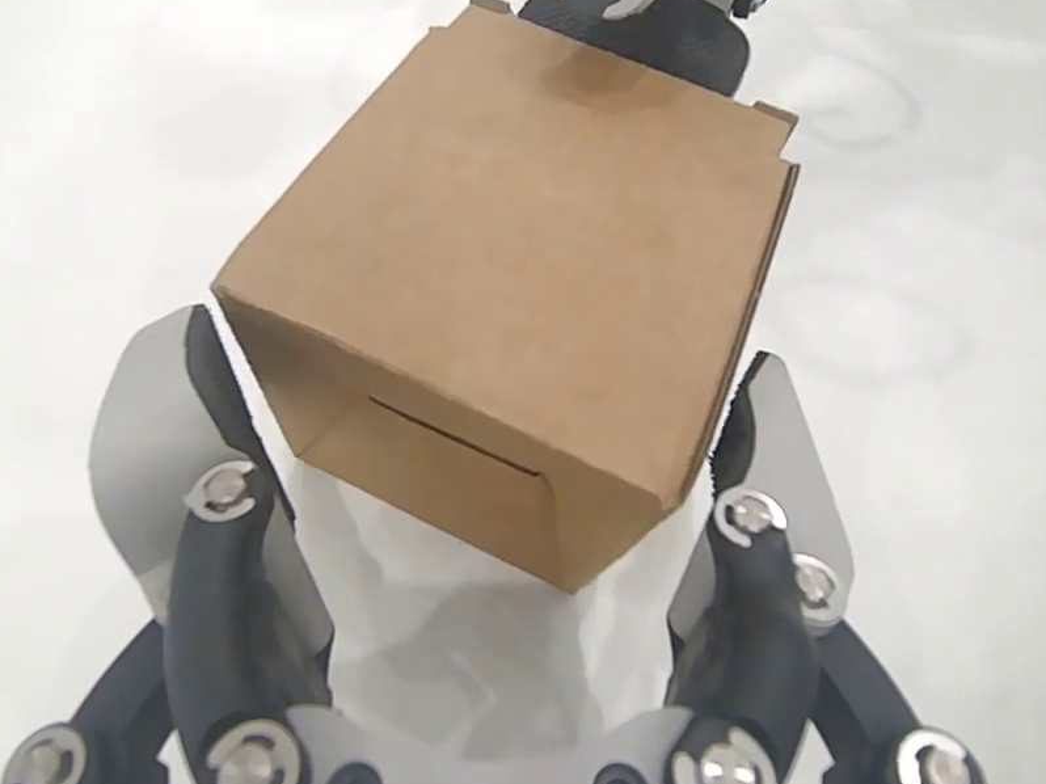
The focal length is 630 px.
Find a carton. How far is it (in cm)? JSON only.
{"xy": [517, 256], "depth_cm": 10.6}
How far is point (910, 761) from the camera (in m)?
0.07
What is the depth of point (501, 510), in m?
0.12
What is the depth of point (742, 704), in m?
0.07
